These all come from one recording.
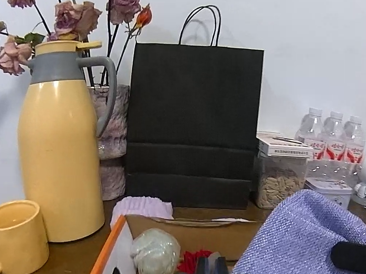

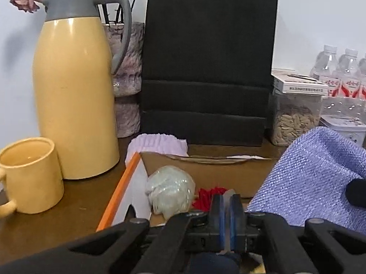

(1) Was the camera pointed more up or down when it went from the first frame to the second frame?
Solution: Down.
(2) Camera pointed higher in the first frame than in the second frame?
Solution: Yes.
